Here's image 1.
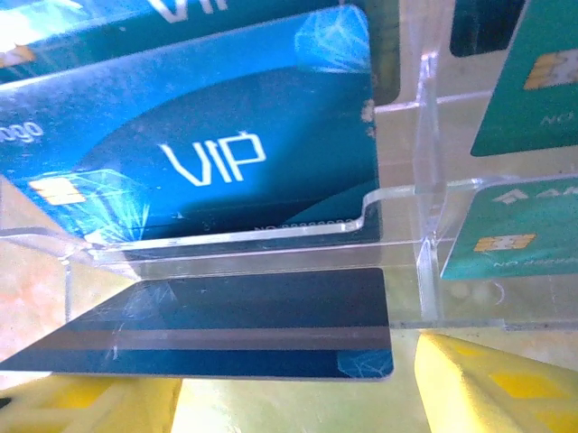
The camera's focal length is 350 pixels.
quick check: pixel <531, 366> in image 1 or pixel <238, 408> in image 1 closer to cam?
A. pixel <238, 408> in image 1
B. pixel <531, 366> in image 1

B.

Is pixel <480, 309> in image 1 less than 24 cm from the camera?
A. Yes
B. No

A.

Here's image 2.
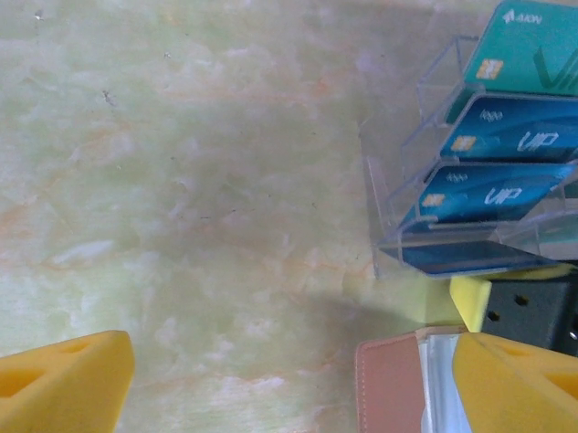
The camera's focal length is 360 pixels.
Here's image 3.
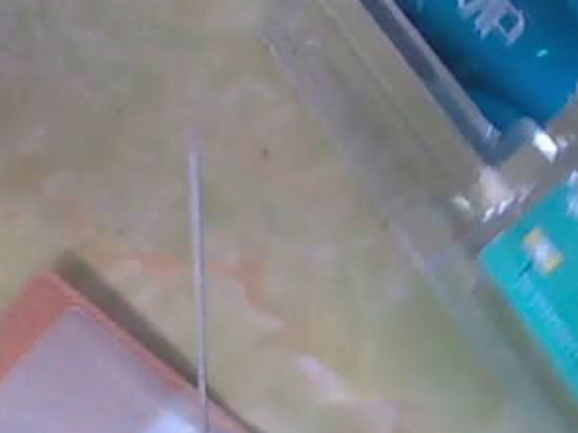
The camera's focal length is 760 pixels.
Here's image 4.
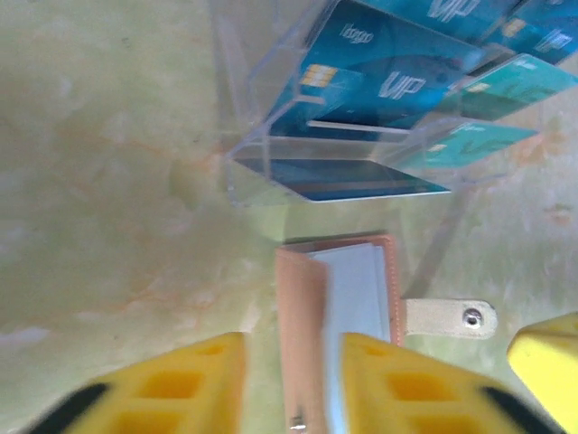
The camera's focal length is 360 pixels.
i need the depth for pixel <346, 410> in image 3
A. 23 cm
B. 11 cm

A.

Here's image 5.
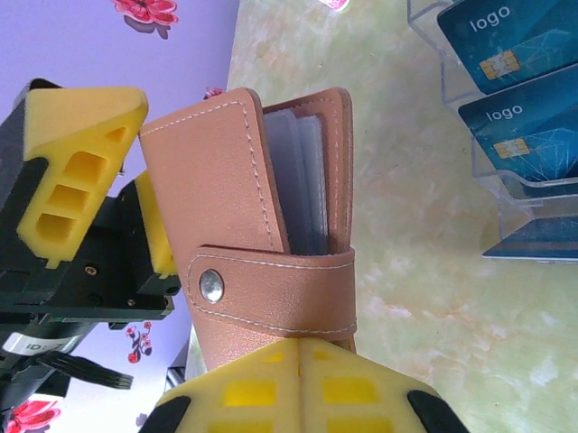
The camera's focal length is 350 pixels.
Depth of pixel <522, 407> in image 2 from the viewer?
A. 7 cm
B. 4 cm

A.

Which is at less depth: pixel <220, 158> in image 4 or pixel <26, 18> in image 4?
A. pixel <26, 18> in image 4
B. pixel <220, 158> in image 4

A.

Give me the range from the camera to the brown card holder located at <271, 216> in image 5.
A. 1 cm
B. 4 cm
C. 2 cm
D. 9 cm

D.

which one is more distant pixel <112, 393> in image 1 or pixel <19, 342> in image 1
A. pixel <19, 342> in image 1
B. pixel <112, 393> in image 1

A.

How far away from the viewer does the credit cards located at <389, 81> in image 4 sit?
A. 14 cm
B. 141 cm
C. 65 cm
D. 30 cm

A.

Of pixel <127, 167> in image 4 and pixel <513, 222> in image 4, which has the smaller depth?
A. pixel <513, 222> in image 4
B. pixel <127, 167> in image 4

B.

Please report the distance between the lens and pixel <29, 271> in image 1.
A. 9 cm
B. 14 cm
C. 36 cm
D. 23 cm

B.

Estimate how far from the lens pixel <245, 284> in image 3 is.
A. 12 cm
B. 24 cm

B.

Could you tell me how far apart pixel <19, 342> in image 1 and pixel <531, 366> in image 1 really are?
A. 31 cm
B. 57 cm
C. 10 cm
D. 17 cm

D.

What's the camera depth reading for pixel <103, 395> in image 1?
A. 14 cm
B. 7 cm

B.

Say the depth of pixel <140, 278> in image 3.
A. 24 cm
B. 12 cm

A.

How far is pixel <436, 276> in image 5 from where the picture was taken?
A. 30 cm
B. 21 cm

B.

